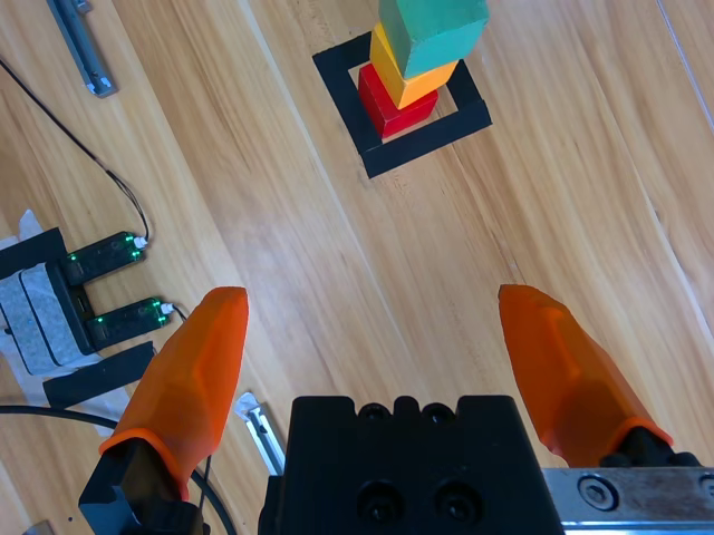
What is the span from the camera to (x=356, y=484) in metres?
0.068

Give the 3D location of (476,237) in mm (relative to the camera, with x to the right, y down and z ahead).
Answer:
(91, -30, 332)

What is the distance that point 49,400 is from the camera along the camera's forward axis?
330mm

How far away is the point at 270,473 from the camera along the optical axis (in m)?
0.319

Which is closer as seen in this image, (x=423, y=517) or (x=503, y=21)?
(x=423, y=517)

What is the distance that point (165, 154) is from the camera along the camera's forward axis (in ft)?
1.073

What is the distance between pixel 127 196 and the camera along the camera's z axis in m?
0.327

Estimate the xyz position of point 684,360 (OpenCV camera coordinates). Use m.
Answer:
(0.255, 0.065, 0.336)

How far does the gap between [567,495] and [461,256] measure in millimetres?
268

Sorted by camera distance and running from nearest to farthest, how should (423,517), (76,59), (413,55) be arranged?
(423,517), (413,55), (76,59)

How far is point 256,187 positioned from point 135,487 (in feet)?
0.899

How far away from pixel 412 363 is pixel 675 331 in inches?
8.14

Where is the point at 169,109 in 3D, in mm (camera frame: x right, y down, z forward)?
(-141, -126, 326)

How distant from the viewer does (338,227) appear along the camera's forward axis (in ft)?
1.085

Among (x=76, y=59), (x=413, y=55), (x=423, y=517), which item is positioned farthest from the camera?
(x=76, y=59)

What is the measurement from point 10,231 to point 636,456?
1.326 ft

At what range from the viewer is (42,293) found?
1.018 ft

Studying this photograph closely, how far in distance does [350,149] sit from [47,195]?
232 millimetres

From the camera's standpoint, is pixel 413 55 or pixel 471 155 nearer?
pixel 413 55

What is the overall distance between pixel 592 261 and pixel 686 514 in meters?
0.295

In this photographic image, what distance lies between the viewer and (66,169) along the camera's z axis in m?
0.326

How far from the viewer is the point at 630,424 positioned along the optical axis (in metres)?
0.090

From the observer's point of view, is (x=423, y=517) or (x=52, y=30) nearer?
(x=423, y=517)
